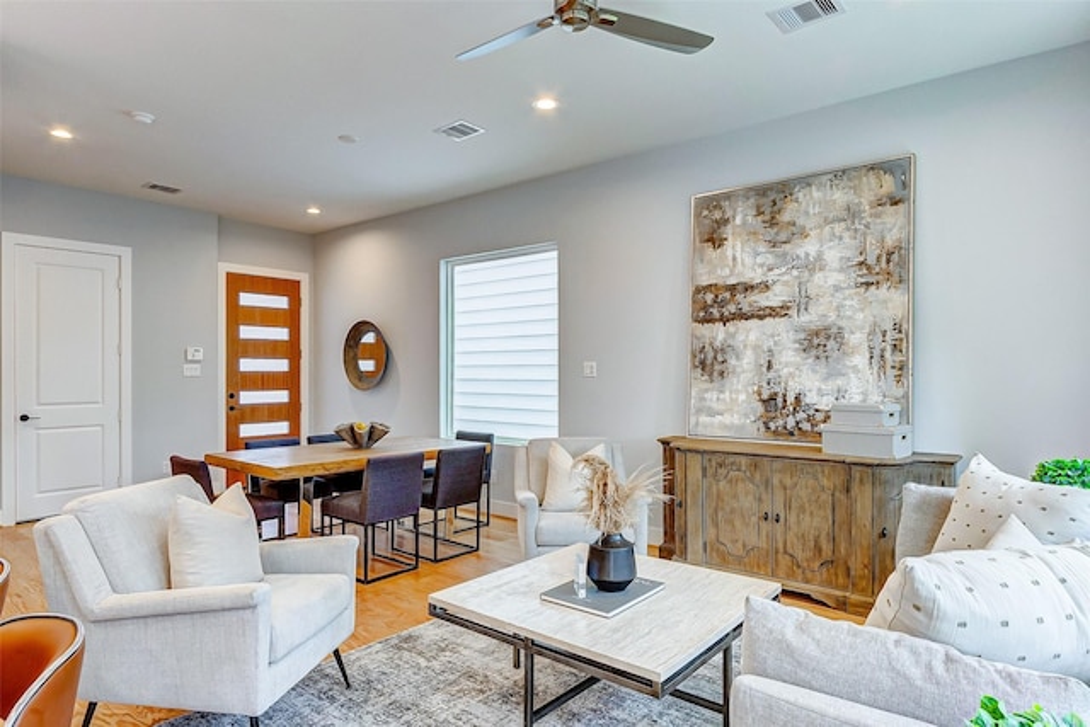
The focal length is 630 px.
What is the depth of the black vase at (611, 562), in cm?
224.2
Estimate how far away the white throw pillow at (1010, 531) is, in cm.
163.9
